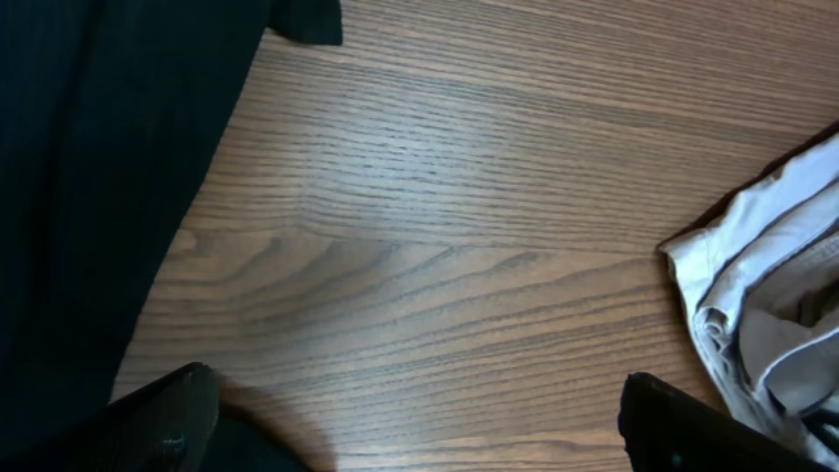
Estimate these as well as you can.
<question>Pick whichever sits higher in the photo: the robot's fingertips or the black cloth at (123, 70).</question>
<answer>The black cloth at (123, 70).</answer>
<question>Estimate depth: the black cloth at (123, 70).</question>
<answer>Around 179 millimetres.</answer>
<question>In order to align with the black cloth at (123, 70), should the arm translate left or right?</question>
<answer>Left.</answer>
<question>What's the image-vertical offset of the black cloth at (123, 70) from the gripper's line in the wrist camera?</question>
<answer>Up: 57 millimetres.</answer>
